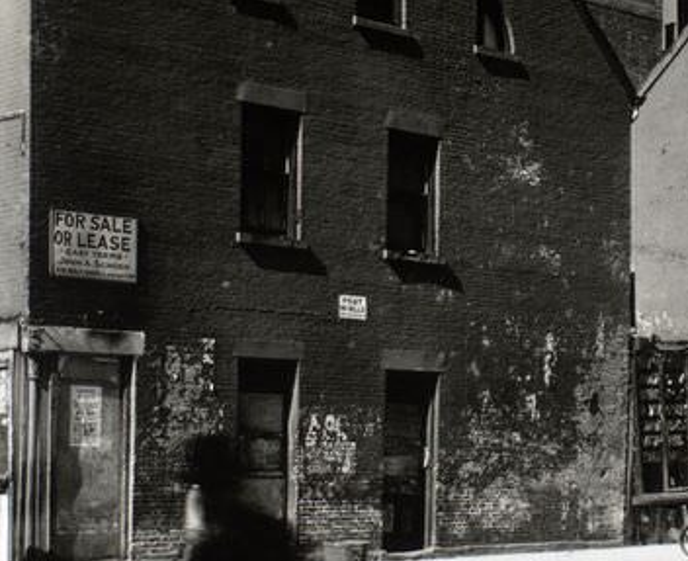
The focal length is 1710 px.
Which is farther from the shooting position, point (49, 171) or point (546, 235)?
point (546, 235)

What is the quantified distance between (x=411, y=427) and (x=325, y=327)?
85.6 inches

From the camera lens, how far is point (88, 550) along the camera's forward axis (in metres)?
20.5

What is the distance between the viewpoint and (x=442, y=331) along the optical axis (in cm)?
2451

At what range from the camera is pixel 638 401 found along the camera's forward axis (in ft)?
66.3

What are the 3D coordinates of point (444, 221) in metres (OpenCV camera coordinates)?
(1.46, -0.85, 24.71)

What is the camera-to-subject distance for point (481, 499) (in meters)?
24.7

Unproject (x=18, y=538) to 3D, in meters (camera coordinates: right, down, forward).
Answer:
(-3.74, 2.97, 20.09)

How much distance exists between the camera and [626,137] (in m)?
27.4

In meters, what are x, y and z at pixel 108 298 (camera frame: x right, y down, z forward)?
(-2.85, 0.21, 20.93)

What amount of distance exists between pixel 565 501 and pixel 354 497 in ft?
13.3

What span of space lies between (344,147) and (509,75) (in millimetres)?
3487

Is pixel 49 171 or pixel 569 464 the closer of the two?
pixel 49 171

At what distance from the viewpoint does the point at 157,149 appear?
2160 cm

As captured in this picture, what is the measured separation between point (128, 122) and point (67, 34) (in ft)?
4.36

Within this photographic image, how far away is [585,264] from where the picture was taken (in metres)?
26.5

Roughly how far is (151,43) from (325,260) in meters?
3.86

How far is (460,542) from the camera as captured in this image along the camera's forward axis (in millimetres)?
24423

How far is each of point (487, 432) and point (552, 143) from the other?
4695 millimetres

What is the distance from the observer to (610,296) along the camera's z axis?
26.8 m
